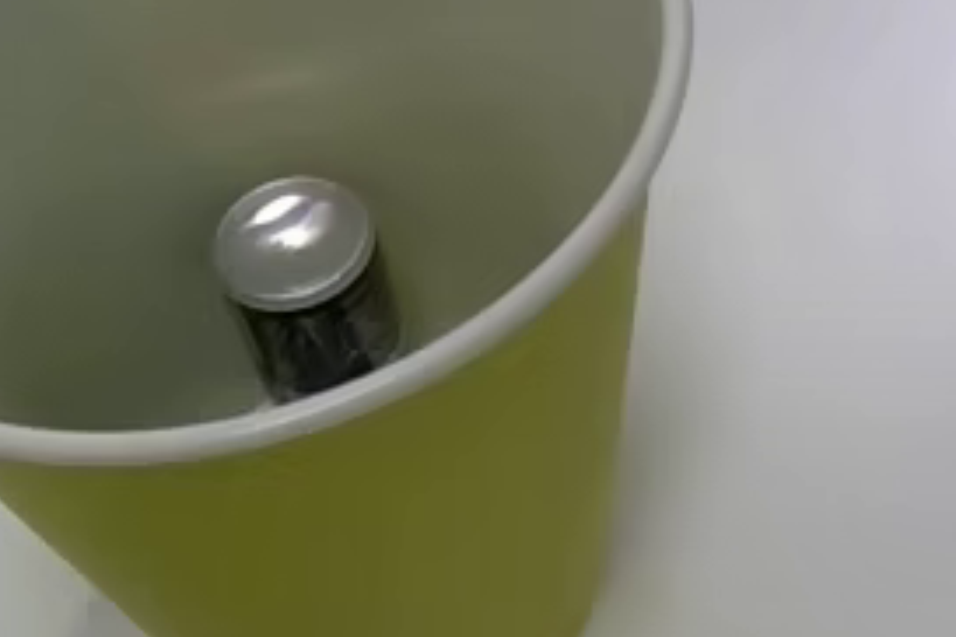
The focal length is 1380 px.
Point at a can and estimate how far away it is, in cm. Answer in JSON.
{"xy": [313, 292], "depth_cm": 41.1}
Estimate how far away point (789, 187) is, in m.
0.545
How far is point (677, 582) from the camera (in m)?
0.464
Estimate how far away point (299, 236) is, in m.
0.419
